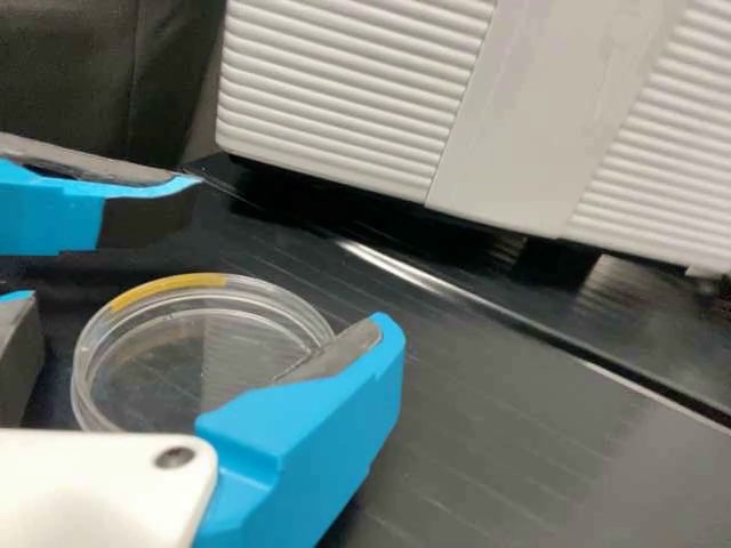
**Question:** What is the depth value of pixel [150, 264]? No need to be exact. Use a full sentence.
**Answer:** The distance from the camera to pixel [150, 264] is 24 cm.

**Question:** Where along the depth axis is pixel [296, 62], counting from the camera? No need to be exact. Use a full sentence.
**Answer:** In this image, the depth of pixel [296, 62] is roughly 24 cm.

**Question:** Can you tell how far pixel [468, 413] is from the camera? No need to be exact. Use a full sentence.
**Answer:** From where the picture was taken, pixel [468, 413] is about 21 cm away.

**Question:** What distance is there between pixel [101, 293] and pixel [481, 408]? No need to be exact. Use a full sentence.
**Answer:** The real-world distance between pixel [101, 293] and pixel [481, 408] is approximately 17 cm.

**Question:** When you look at this picture and think about how far things are from the camera, which would you say is nearer, pixel [352, 130] or pixel [101, 293]? Use a full sentence.
**Answer:** Of pixel [352, 130] and pixel [101, 293], the shallower in depth is pixel [101, 293].

**Question:** Judging from the image, how far is pixel [296, 62] from pixel [468, 413]? No need to be exact. Use a full sentence.
**Answer:** Pixel [296, 62] and pixel [468, 413] are 18 cm apart.

